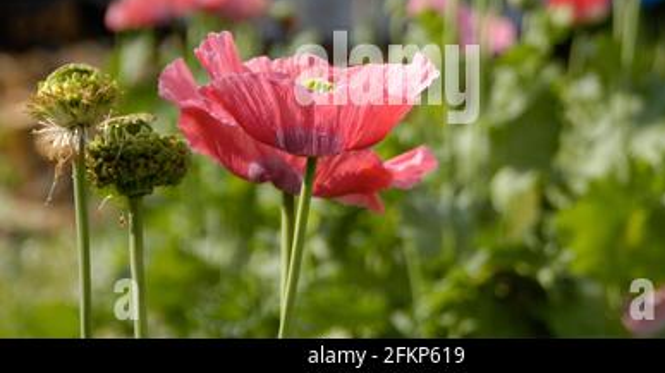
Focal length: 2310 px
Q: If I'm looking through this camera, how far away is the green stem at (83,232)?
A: 0.812 meters
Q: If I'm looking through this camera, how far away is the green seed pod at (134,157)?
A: 0.799 meters
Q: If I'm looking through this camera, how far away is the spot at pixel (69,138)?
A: 0.799 meters
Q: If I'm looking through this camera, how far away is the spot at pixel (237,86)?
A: 0.796 meters
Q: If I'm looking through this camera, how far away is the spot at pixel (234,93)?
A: 0.797 meters
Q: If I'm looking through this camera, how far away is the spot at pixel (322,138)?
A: 0.801 meters
